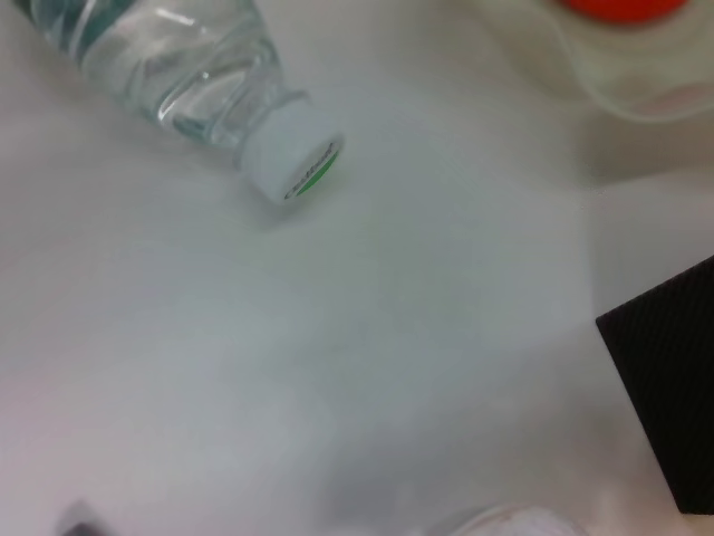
Would you say point <547, 39> is behind point <418, 374>, depth-wise, from the camera's view? -> Yes.
Tell me how far into the scene point <181, 350> sits, measured from the camera. [centimetres] Round it. -> 22 cm.
what depth is point <447, 341> at
[centimetres] Round it. -> 23 cm.
Is it point <614, 300> or point <659, 340> that's closer to the camera? -> Point <659, 340>.
How far away from the viewer does point <384, 74> sit? [centimetres] Round it. -> 27 cm.
